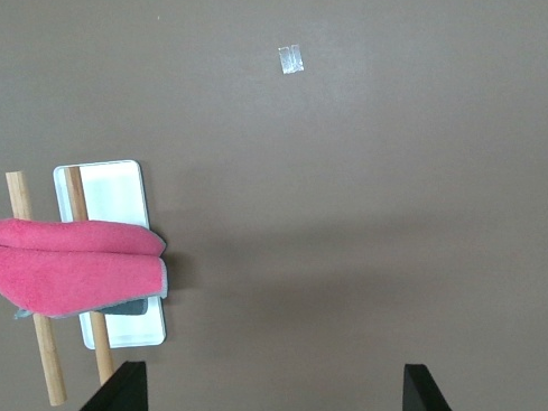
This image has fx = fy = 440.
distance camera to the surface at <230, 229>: 54.4 cm.
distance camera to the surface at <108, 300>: 45.4 cm.
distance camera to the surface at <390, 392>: 56.0 cm.
